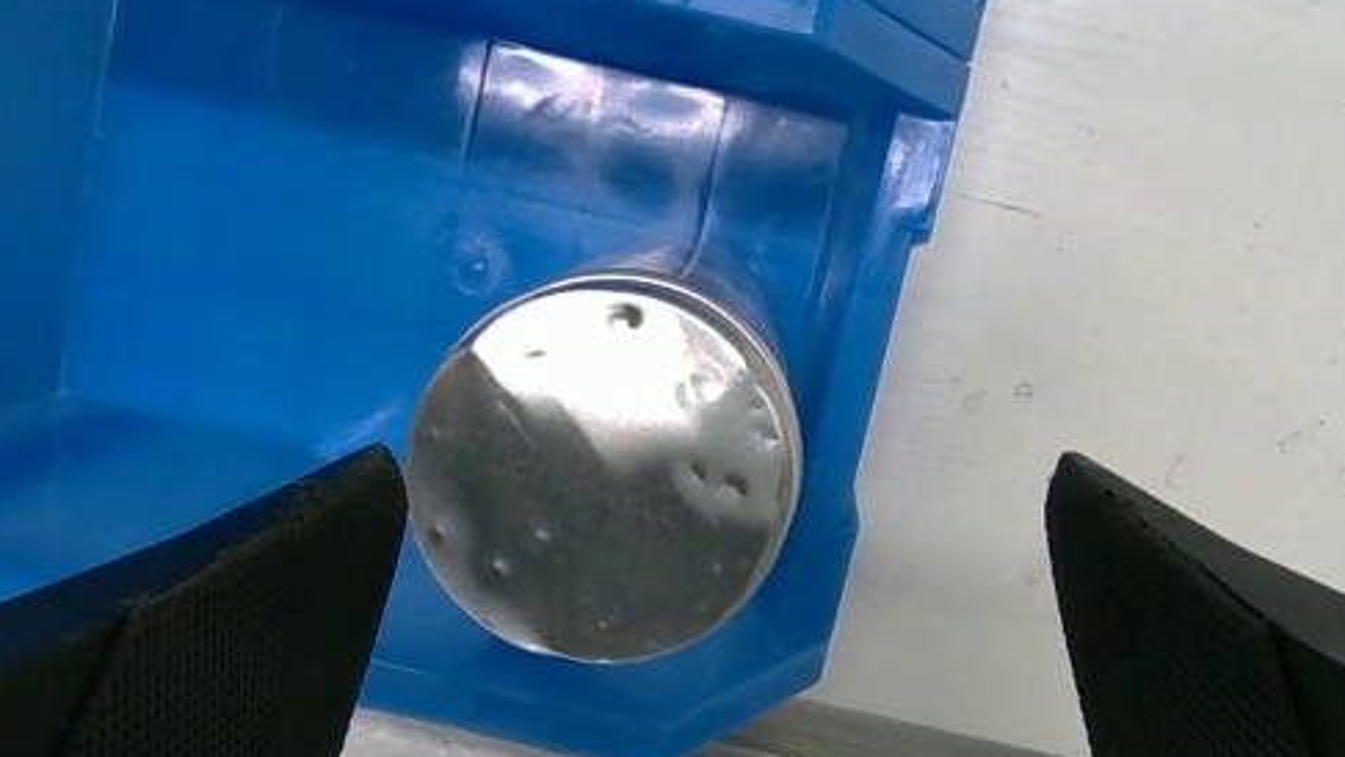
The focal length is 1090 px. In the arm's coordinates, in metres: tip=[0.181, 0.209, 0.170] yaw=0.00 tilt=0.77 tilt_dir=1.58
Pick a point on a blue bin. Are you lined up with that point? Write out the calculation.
Blue bin: at (216, 150)
Going straight down, the gripper lands at: (725, 469)
Error right in the image ≈ -0.149 m
Error up in the image ≈ 0.055 m
Image right, in the arm's axes = (cos(yaw), sin(yaw)) = (cos(0.00), sin(0.00)) = (1.000, 0.000)
Image up, in the arm's axes = (-sin(yaw), cos(yaw)) = (0.000, 1.000)
Move = error right × image right + error up × image up = -0.149 × (1.000, 0.000) + 0.055 × (0.000, 1.000) = (-0.149, 0.055) m
Target = tip + move = (0.181, 0.209) + (-0.149, 0.055) = (0.032, 0.264) m
Distance to move = √((-0.149)² + 0.055²) = 0.159 m
Lined up (within 0.02 m)? 0.159 ≥ 0.02, so no
